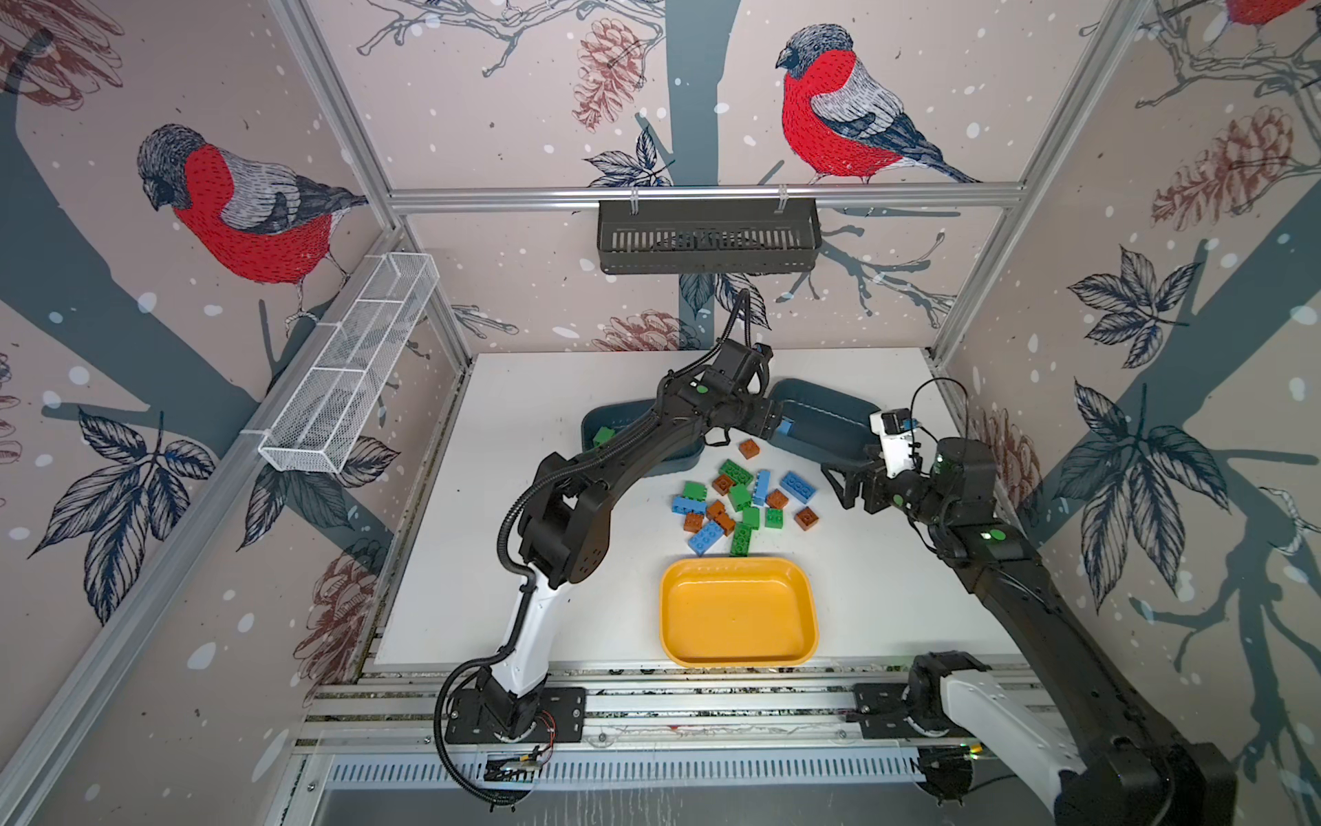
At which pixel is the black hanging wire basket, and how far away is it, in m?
(671, 236), 1.102 m
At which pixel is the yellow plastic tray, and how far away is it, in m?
(717, 611), 0.845 m
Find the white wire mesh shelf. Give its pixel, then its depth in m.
(323, 415), 0.732 m
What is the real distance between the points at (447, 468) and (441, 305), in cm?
38.4
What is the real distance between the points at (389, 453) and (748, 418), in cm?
71.4
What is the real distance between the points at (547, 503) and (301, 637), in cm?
53.5
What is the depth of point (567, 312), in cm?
120.7
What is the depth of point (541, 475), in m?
0.557
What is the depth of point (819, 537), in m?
0.939
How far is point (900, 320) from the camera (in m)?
1.230
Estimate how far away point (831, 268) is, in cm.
110.8
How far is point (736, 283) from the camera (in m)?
1.156
